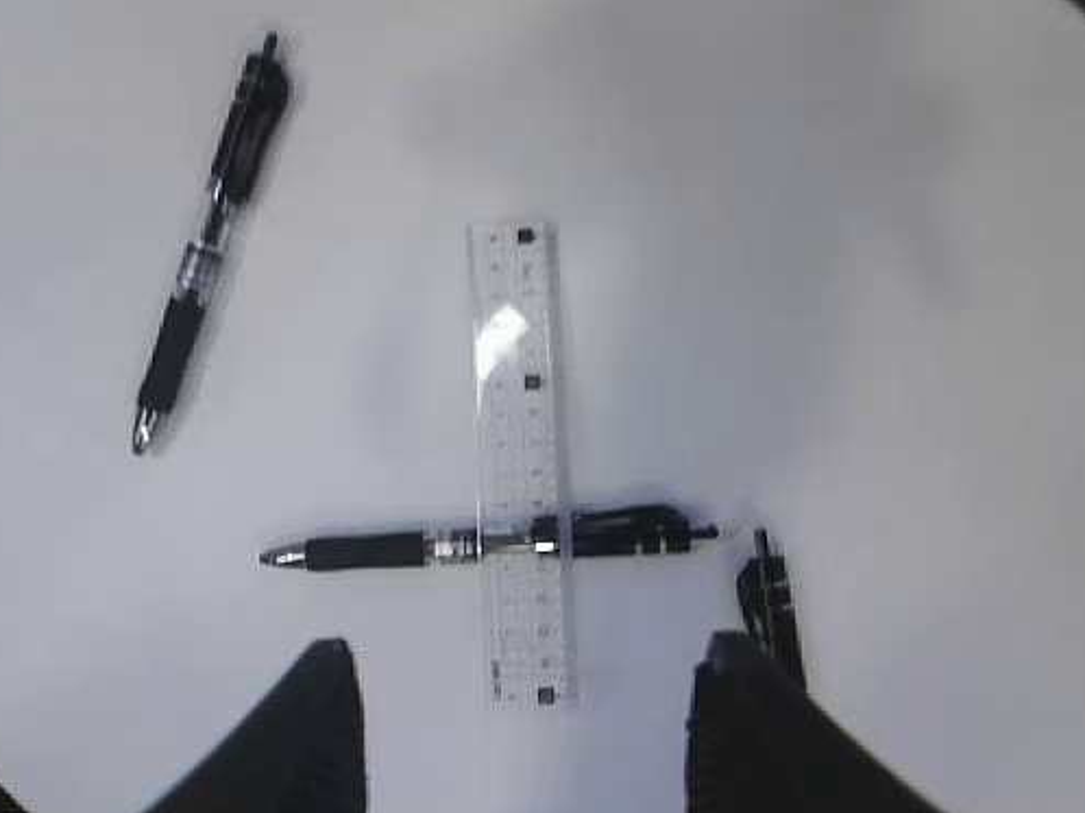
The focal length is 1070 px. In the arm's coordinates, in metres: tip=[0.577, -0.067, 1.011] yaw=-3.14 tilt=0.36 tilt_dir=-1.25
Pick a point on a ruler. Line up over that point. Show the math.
Ruler: at (521, 463)
Going straight down, the gripper lands at: (588, 461)
Gap right in the picture ≈ -0.021 m
Gap up in the picture ≈ 0.000 m
Picture right, in the arm's axes = (cos(yaw), sin(yaw)) = (cos(-3.14), sin(-3.14)) = (-1.000, -0.002)
Picture up, in the arm's axes = (-sin(yaw), cos(yaw)) = (0.002, -1.000)
Move = gap right × picture right + gap up × picture up = -0.021 × (-1.000, -0.002) + 0.000 × (0.002, -1.000) = (0.021, 0.000) m
Goal = tip + move = (0.577, -0.067) + (0.021, 0.000) = (0.598, -0.067) m
Distance to move = √(0.021² + 0.000²) = 0.021 m
Already lined up (within 0.02 m)? 0.021 ≥ 0.02, so no
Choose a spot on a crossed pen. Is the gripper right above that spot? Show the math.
Crossed pen: at (482, 543)
Going straight down, the gripper lands at: (588, 461)
Gap right in the picture ≈ -0.033 m
Gap up in the picture ≈ -0.026 m
Picture right, in the arm's axes = (cos(yaw), sin(yaw)) = (cos(-3.14), sin(-3.14)) = (-1.000, -0.002)
Picture up, in the arm's axes = (-sin(yaw), cos(yaw)) = (0.002, -1.000)
Move = gap right × picture right + gap up × picture up = -0.033 × (-1.000, -0.002) + (-0.026) × (0.002, -1.000) = (0.033, 0.026) m
Goal = tip + move = (0.577, -0.067) + (0.033, 0.026) = (0.610, -0.041) m
Distance to move = √(0.033² + 0.026²) = 0.042 m
Lined up (within 0.02 m)? 0.042 ≥ 0.02, so no
